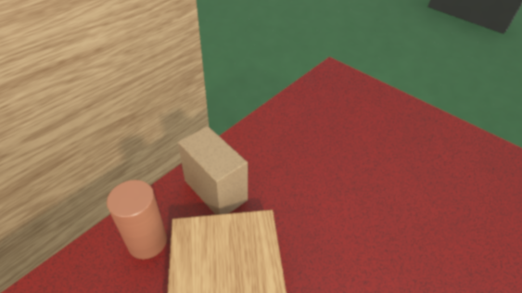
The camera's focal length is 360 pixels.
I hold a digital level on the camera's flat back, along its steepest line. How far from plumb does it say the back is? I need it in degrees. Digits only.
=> 47
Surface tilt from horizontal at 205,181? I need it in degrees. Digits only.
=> 90
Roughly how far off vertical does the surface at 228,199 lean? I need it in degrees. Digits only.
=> 0
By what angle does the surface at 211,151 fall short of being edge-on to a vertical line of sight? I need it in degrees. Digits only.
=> 90
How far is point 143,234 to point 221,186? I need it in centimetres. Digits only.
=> 8
